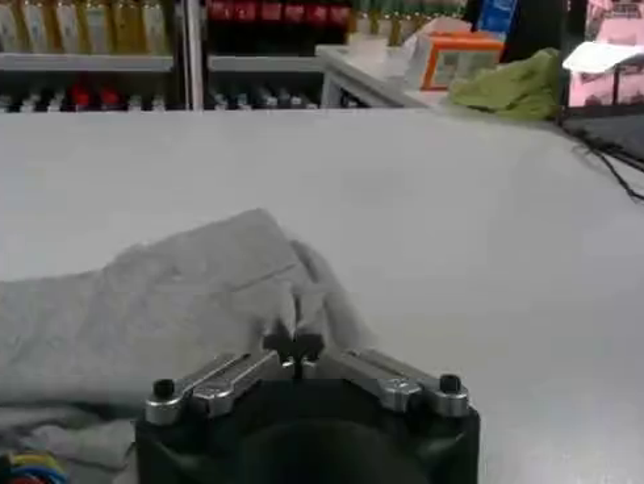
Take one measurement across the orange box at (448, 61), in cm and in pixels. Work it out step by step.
Actual size ≈ 15.9 cm
Edges: (412, 61), (498, 61)
Size in the image = 498 - 412 = 86 px
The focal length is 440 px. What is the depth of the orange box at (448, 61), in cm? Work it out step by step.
Depth = focal length * actual size / size in the image = 440 * 15.9 / 86 = 81.3 cm
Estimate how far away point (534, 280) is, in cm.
31.3
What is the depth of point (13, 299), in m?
0.247
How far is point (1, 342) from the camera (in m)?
0.219
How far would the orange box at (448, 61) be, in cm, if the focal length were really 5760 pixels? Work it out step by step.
Depth = focal length * actual size / size in the image = 5760 * 15.9 / 86 = 1064.9 cm
